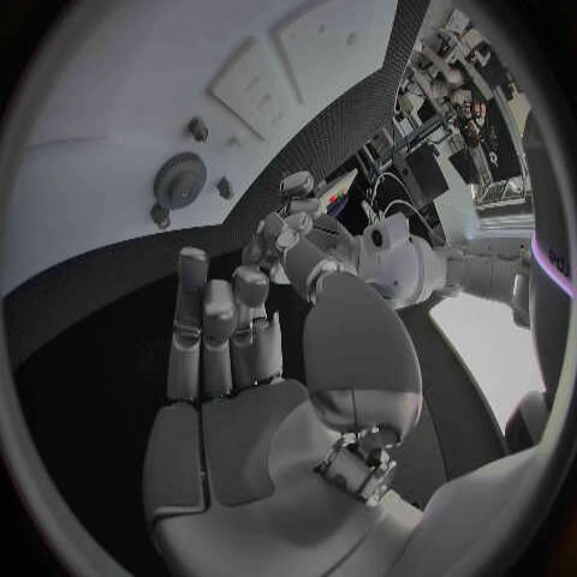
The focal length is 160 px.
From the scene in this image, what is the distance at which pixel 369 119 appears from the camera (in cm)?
29.9

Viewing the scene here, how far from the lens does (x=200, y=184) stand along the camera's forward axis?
0.15 meters

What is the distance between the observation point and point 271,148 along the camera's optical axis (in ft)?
0.70

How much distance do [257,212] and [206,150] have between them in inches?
11.09

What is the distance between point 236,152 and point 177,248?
17.8 centimetres

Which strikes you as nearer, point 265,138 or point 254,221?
point 265,138

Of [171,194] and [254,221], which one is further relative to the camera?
[254,221]

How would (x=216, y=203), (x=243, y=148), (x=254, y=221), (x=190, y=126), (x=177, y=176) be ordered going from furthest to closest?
(x=254, y=221)
(x=216, y=203)
(x=243, y=148)
(x=177, y=176)
(x=190, y=126)

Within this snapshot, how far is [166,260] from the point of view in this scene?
0.836 feet

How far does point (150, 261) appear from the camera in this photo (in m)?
0.21

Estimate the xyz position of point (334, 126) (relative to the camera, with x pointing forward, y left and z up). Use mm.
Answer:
(263, -105, 269)

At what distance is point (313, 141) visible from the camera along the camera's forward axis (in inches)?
10.69

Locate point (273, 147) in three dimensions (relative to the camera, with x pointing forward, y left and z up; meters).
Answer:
(0.214, 0.016, 0.175)

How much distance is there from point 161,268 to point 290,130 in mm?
302

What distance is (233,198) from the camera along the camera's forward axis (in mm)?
269

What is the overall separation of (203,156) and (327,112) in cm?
21.6

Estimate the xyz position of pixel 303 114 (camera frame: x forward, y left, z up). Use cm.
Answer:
(18.1, -2.8, 20.0)

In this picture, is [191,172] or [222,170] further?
[222,170]

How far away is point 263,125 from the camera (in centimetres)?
15.5

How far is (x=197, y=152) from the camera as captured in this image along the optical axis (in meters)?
0.13

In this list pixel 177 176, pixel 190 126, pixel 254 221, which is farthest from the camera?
pixel 254 221

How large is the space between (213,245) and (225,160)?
0.781 ft

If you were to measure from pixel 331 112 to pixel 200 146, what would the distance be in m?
0.23
